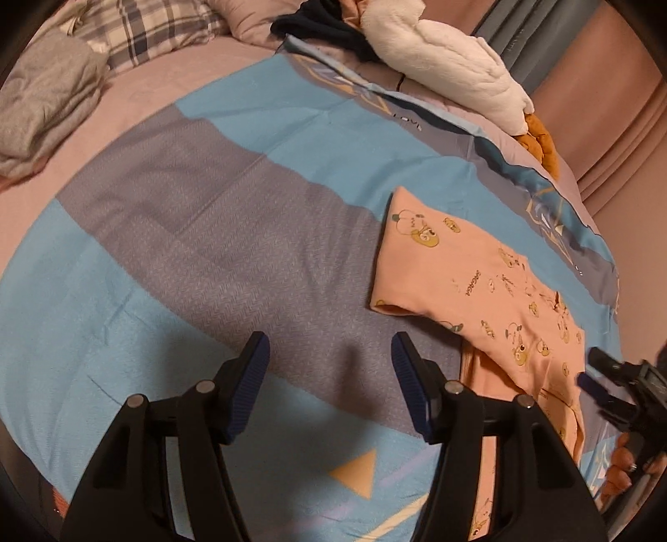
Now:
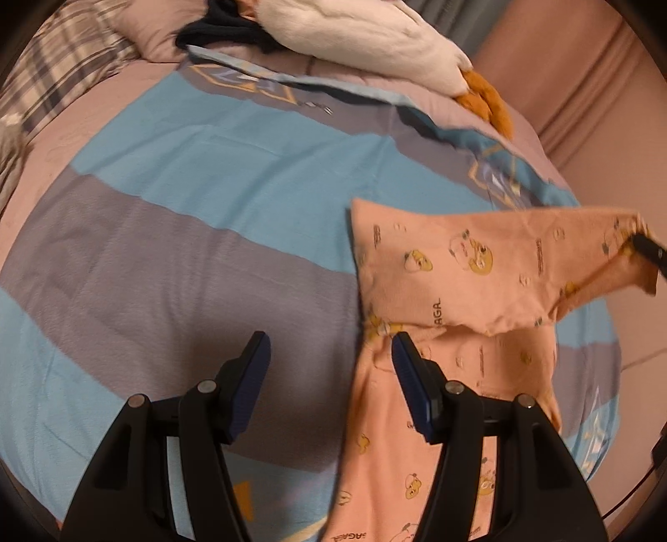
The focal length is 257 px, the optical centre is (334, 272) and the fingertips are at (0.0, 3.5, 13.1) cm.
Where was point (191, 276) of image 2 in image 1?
[329, 240]
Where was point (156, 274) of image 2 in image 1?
[290, 229]
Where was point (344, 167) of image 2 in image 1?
[442, 181]
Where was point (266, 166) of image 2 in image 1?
[383, 163]
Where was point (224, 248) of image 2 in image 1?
[361, 223]
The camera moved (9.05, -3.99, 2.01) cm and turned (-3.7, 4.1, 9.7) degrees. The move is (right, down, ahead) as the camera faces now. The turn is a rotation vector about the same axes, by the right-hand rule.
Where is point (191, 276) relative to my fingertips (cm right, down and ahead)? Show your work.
Same point in image 1: (329, 240)
Lens distortion: too large to triangulate
Depth ~ 18.2 cm
Right of the camera ~ -11.4 cm
Down from the camera ~ 0.3 cm
Offset = (right, down, depth) - fingertips = (-11.4, 0.3, 18.2) - (0.0, 3.5, 13.1) = (-11.4, -3.2, 5.1) cm
Between the fingers? no
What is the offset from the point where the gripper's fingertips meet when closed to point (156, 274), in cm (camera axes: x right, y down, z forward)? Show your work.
Same point in image 1: (290, 229)
Lens distortion: too large to triangulate
Depth ~ 17.1 cm
Right of the camera ~ -14.4 cm
Down from the camera ~ 0.1 cm
Offset = (right, down, depth) - fingertips = (-14.4, 0.1, 17.1) - (0.0, 3.5, 13.1) = (-14.4, -3.4, 4.0) cm
Between the fingers? no
